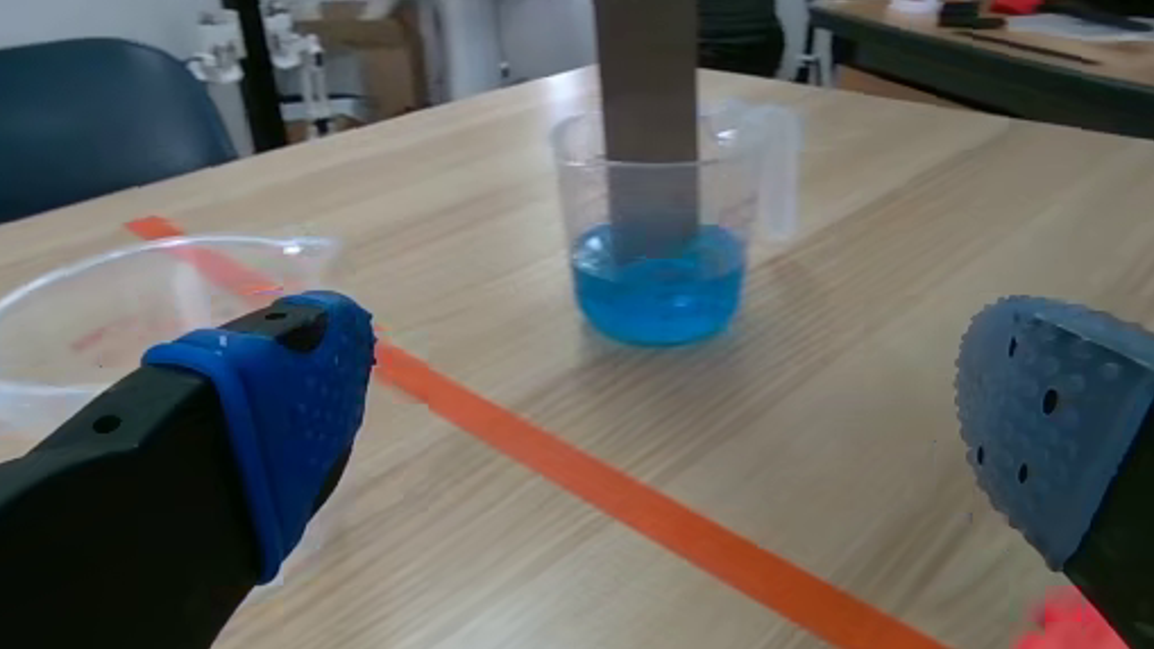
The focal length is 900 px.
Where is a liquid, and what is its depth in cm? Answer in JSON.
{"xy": [647, 302], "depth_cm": 37.2}
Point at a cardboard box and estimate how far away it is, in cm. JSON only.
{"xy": [384, 41], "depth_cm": 251.3}
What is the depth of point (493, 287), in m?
0.45
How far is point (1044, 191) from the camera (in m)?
0.55
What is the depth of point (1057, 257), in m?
0.46
